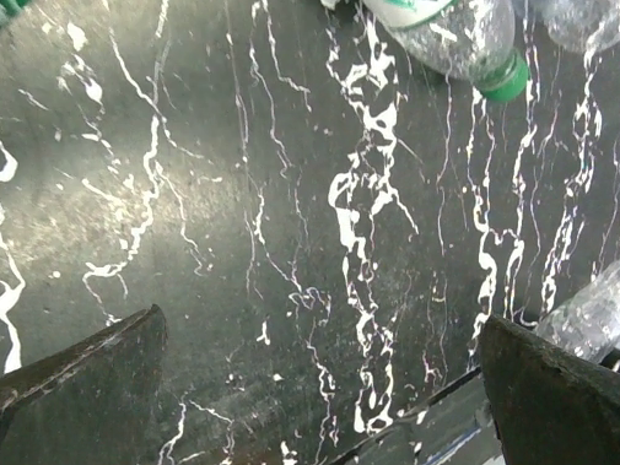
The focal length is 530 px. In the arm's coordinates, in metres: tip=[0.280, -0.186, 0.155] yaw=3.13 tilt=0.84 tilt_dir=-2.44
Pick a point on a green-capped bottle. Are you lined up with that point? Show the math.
Green-capped bottle: at (442, 9)
Spot straight below the gripper: (136, 212)
Offset right in the picture ~ 0.142 m
Offset up in the picture ~ 0.090 m
Picture right, in the arm's axes = (cos(yaw), sin(yaw)) = (cos(3.13), sin(3.13)) = (-1.000, 0.012)
Picture up, in the arm's axes = (-sin(yaw), cos(yaw)) = (-0.012, -1.000)
Move = offset right * picture right + offset up * picture up = 0.142 * (-1.000, 0.012) + 0.090 * (-0.012, -1.000) = (-0.143, -0.088) m
Target = tip + move = (0.280, -0.186) + (-0.143, -0.088) = (0.137, -0.274) m
Distance to move = sqrt((-0.143)**2 + (-0.088)**2) = 0.168 m
Lined up (within 0.02 m)? 0.168 >= 0.02, so no
